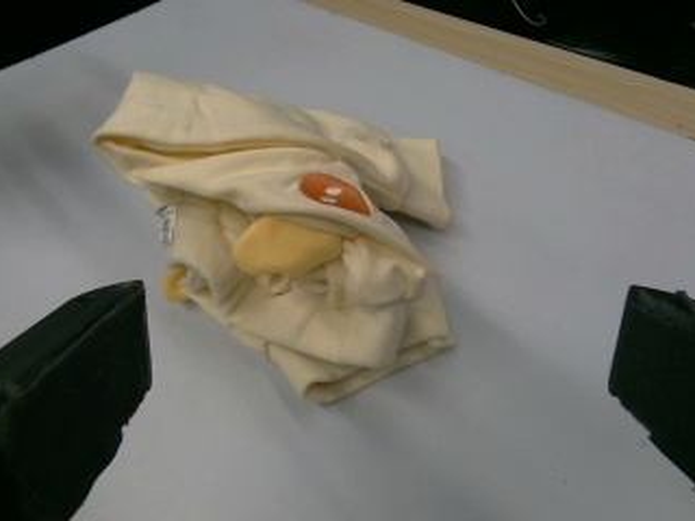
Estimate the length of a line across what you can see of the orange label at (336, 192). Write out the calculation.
True span ≈ 3.0 cm
Opposite edges: (300, 180), (366, 202)
Span in pixels = √((366 - 300)² + (202 - 180)²) = 70 px
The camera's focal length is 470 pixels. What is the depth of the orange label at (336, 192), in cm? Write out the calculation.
Distance = focal length × true span / span in pixels = 470 × 3.0 / 70 = 20.1 cm
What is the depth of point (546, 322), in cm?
23.4
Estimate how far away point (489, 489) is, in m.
0.189
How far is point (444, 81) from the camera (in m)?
0.378
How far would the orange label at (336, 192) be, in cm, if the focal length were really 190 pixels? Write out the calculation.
Distance = focal length × true span / span in pixels = 190 × 3.0 / 70 = 8.1 cm
